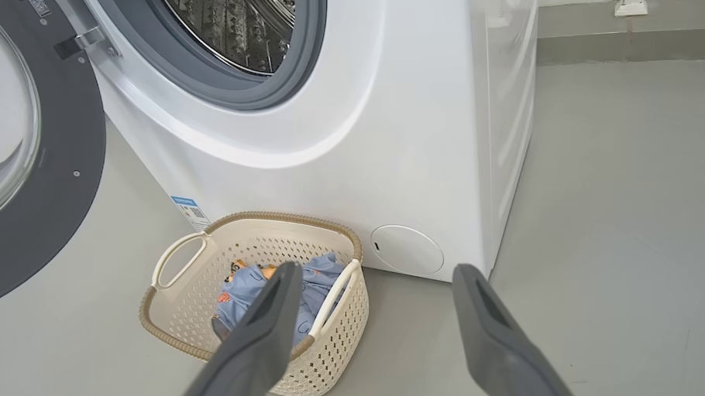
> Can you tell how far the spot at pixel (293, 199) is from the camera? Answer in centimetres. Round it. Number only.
56
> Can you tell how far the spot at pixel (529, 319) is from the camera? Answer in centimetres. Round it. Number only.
48
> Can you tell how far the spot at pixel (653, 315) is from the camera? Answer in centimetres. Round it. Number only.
44
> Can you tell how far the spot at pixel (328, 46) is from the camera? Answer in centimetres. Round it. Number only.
38
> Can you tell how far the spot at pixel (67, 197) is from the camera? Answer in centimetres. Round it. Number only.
51
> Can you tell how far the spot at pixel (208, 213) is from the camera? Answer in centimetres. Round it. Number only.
70
